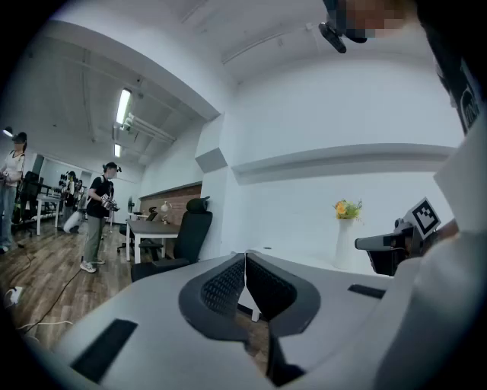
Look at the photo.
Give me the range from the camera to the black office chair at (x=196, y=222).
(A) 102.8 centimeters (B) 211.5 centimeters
(A)
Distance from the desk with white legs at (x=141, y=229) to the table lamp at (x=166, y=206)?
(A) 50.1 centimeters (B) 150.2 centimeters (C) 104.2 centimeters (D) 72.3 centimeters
(C)
